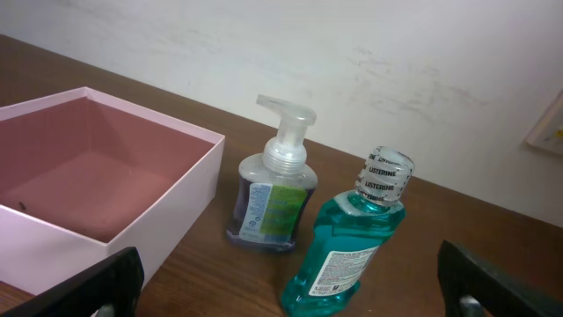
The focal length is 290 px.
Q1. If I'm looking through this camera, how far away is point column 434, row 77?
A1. 52.4cm, roughly.

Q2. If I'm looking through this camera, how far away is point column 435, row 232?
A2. 43.8cm, roughly.

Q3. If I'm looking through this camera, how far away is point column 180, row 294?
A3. 25.2cm, roughly.

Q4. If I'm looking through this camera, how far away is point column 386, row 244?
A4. 38.4cm, roughly.

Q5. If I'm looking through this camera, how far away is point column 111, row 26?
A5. 63.1cm, roughly.

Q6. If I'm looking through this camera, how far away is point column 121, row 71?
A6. 67.5cm, roughly.

